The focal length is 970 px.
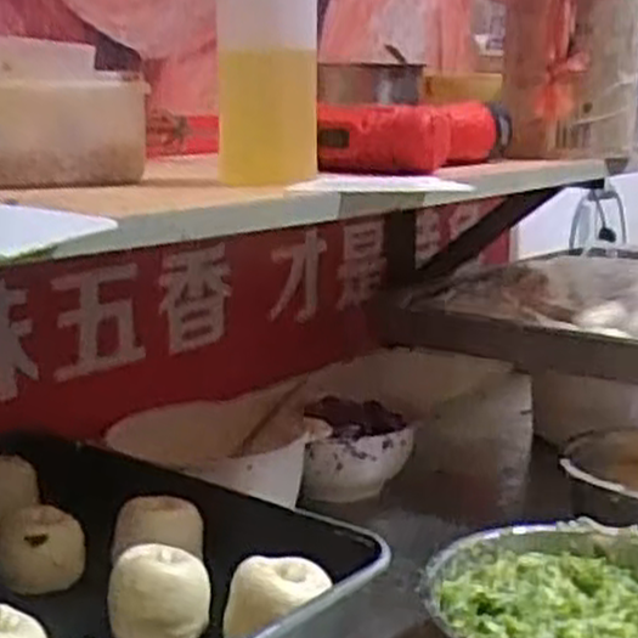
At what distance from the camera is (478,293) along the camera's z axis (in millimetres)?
1295

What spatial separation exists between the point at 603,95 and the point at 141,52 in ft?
1.417

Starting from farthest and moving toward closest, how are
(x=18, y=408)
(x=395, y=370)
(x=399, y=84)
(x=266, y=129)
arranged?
(x=395, y=370), (x=399, y=84), (x=18, y=408), (x=266, y=129)

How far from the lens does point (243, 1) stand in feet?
2.253

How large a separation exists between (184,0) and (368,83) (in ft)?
0.666

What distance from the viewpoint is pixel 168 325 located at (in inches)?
41.36

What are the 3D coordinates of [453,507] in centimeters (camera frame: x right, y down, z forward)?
(14.6, 20.4, 103.6)

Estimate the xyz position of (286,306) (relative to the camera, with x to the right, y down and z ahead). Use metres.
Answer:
(-0.038, -0.013, 1.142)

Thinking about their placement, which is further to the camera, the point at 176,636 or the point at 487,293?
the point at 487,293

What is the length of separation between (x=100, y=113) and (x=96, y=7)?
12.39 inches

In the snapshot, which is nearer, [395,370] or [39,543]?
[39,543]

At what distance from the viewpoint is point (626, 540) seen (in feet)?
2.553

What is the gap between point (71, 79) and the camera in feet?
2.106

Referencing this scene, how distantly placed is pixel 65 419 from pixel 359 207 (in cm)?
41.3

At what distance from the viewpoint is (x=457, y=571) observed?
0.735 metres

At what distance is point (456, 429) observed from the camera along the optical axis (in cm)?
129.4

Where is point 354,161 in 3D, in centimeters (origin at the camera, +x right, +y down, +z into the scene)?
(2.8, -12.2, 76.6)

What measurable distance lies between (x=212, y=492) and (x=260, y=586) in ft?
0.452

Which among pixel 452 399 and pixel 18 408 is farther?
pixel 452 399

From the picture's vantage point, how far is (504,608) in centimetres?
67.6

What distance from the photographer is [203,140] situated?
0.937 meters

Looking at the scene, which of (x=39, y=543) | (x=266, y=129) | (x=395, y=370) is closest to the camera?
(x=39, y=543)

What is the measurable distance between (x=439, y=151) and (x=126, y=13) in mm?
353
